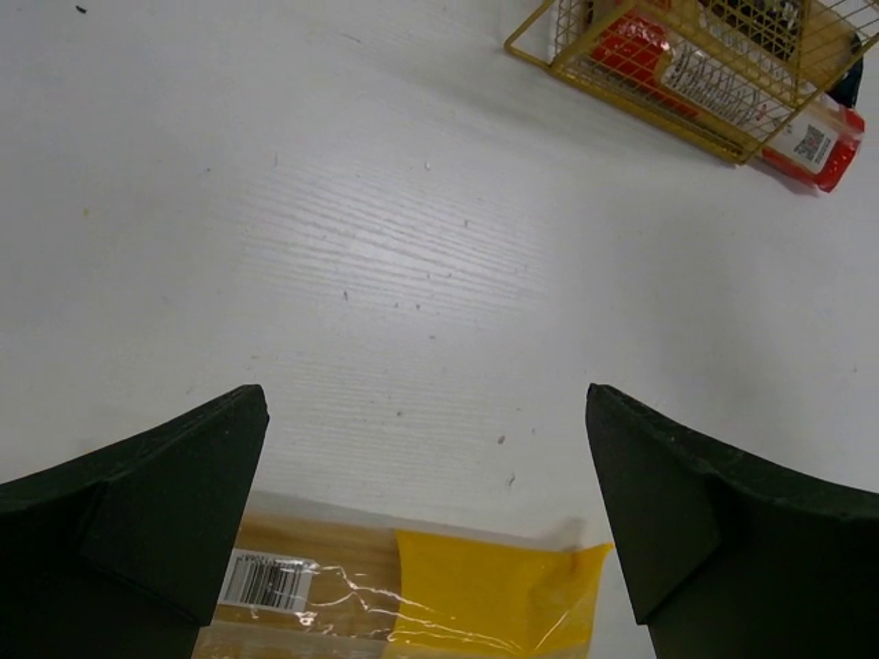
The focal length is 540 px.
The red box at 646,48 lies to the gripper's right.
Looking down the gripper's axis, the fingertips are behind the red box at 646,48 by 29.9 centimeters.
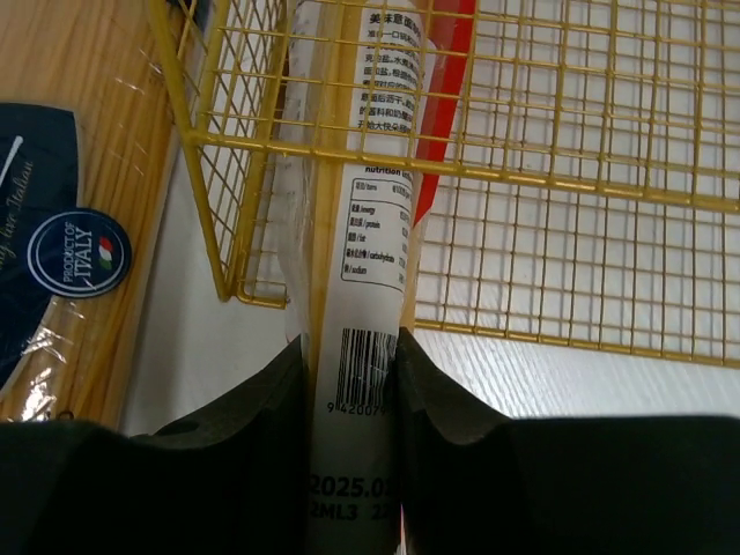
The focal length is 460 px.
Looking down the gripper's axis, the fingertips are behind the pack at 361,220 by 0.7 centimeters.
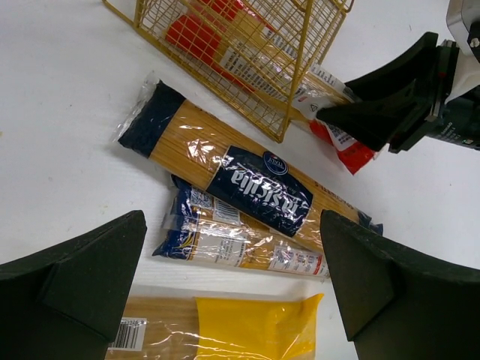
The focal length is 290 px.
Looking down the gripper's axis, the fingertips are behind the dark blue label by 9.7 centimeters.
